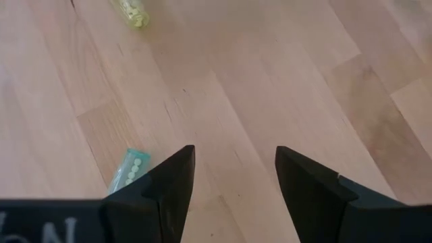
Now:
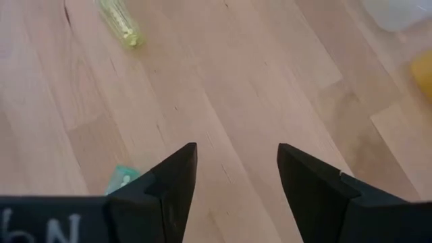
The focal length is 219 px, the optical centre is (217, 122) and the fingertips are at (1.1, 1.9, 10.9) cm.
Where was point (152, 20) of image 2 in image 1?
out of view
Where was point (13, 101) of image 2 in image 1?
[23, 88]
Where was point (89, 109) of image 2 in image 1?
[97, 92]
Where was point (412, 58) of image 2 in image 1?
out of view
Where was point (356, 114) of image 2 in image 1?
[375, 91]
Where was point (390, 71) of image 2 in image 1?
[414, 44]
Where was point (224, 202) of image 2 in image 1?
[235, 186]
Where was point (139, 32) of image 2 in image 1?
[143, 12]
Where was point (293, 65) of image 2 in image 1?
[305, 41]
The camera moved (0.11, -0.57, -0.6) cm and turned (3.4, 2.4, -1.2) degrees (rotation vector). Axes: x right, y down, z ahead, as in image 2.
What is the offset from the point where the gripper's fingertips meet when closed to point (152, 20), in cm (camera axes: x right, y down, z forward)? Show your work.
In image 1: out of view, so can't triangulate
Depth by eye ≈ 24.3 cm
Right of the camera = (x - centre x) * depth / focal length = (152 - 217) * 24.3 / 219 = -7.2 cm
Down from the camera = (y - centre y) * depth / focal length = (20 - 122) * 24.3 / 219 = -11.3 cm
Offset = (right, down, depth) - fingertips = (-7.2, -11.3, 24.3) - (1.1, 1.9, 10.9) = (-8.3, -13.2, 13.4) cm
Between the fingers? no
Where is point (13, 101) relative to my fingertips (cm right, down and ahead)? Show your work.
In image 1: (23, 88)
Lens distortion: small
Without the rotation = (23, 88) rotated by (-3.4, -2.4, 1.2) degrees = (8, 96)
Disparity in x = 8 - 13 = -5 px, too small to triangulate
Depth by eye ≈ 21.9 cm
Right of the camera ≈ -20.8 cm
Down from the camera ≈ -2.1 cm
Offset = (right, down, depth) - fingertips = (-20.8, -2.1, 21.9) - (1.1, 1.9, 10.9) = (-21.9, -4.0, 11.0) cm
Between the fingers? no
